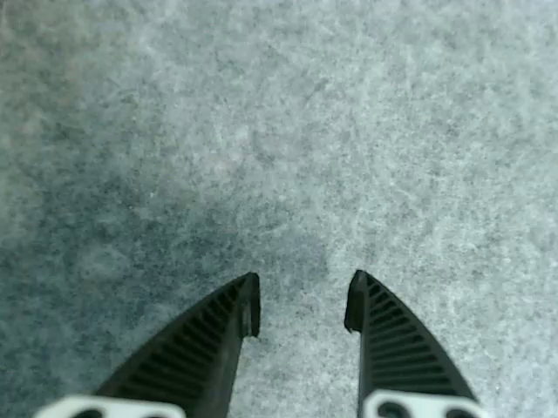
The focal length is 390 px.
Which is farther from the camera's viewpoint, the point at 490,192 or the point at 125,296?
the point at 490,192

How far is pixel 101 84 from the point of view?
0.135 meters

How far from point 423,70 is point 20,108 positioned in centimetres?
14.5

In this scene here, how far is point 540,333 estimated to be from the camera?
150mm

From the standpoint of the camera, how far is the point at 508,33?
165 mm

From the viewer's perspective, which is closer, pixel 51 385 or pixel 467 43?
pixel 51 385

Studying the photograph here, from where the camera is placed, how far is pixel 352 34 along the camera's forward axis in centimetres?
15.2

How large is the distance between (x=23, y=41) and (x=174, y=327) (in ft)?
0.371

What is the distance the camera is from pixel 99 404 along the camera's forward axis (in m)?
0.069

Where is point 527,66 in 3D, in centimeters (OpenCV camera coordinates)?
(9.9, -5.9, 16.3)

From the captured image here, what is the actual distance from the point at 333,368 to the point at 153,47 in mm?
129

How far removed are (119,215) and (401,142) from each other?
10.5 centimetres

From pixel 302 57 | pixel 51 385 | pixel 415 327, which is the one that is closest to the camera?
pixel 415 327

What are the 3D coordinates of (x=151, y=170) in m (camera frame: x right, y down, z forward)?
(-0.047, -0.013, 0.134)

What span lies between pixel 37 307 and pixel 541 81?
20.5cm

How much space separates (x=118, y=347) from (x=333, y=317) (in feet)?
0.234

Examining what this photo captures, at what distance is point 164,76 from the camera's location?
138 mm

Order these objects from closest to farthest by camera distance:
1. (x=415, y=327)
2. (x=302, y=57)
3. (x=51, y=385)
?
1. (x=415, y=327)
2. (x=51, y=385)
3. (x=302, y=57)

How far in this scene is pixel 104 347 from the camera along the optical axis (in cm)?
12.5

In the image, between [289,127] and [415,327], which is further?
[289,127]

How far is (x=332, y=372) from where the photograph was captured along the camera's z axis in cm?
13.6

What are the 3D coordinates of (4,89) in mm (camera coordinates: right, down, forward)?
(-95, -40, 130)

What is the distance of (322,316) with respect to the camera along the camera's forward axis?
138 millimetres
